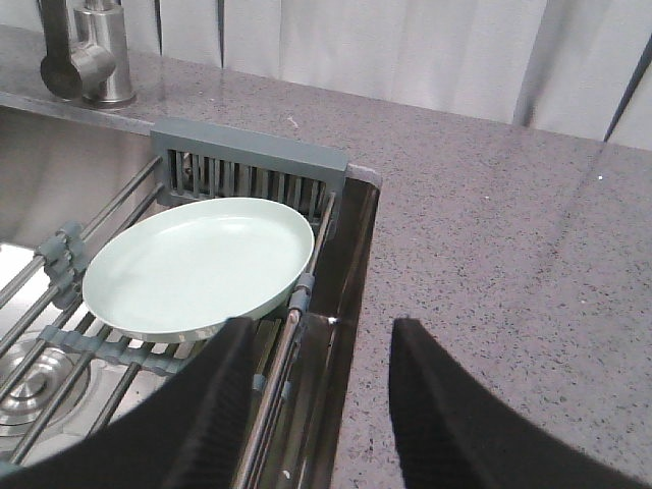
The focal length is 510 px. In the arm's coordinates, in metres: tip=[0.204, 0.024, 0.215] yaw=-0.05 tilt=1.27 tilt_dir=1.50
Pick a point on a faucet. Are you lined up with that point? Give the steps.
Faucet: pixel (89, 68)
Spot straight below the gripper: below the image
Offset right in the image ≈ -0.204 m
Offset up in the image ≈ 0.378 m
Image right, in the arm's axes = (cos(yaw), sin(yaw)) = (cos(-0.05), sin(-0.05)) = (0.999, -0.050)
Image up, in the arm's axes = (-sin(yaw), cos(yaw)) = (0.050, 0.999)
Move = offset right × image right + offset up × image up = -0.204 × (0.999, -0.050) + 0.378 × (0.050, 0.999) = (-0.185, 0.388) m
Goal = tip + move = (0.204, 0.024) + (-0.185, 0.388) = (0.019, 0.412) m
Length of the move = √((-0.185)² + 0.388²) = 0.430 m
Lined up (within 0.02 m)? 0.430 ≥ 0.02, so no
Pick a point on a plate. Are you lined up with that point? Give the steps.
Plate: pixel (202, 264)
Spot straight below the gripper: below the image
Offset right in the image ≈ -0.080 m
Offset up in the image ≈ 0.242 m
Image right, in the arm's axes = (cos(yaw), sin(yaw)) = (cos(-0.05), sin(-0.05)) = (0.999, -0.050)
Image up, in the arm's axes = (-sin(yaw), cos(yaw)) = (0.050, 0.999)
Move = offset right × image right + offset up × image up = -0.080 × (0.999, -0.050) + 0.242 × (0.050, 0.999) = (-0.068, 0.246) m
Goal = tip + move = (0.204, 0.024) + (-0.068, 0.246) = (0.136, 0.270) m
Length of the move = √((-0.068)² + 0.246²) = 0.255 m
Lined up (within 0.02 m)? 0.255 ≥ 0.02, so no
